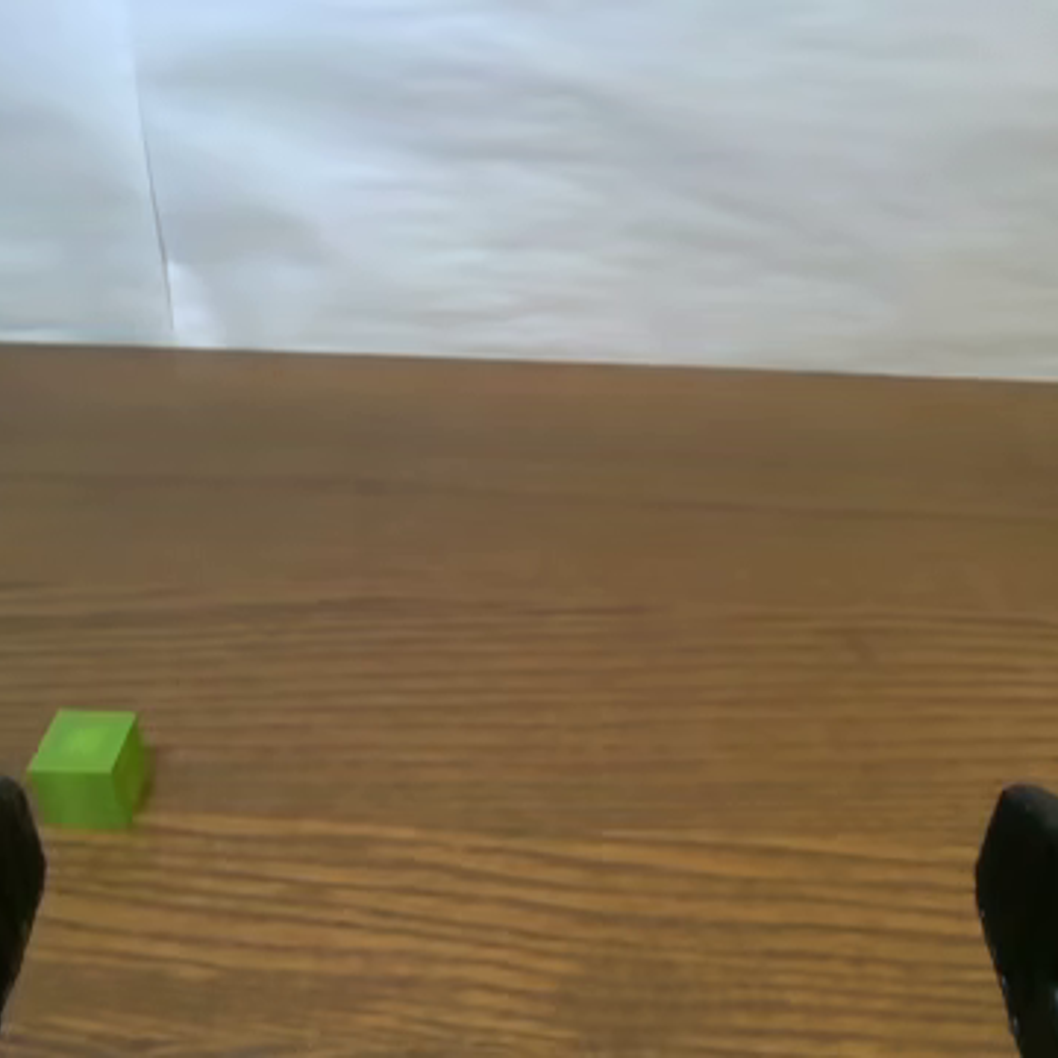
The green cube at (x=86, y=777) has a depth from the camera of 295mm.
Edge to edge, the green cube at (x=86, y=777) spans 36mm.
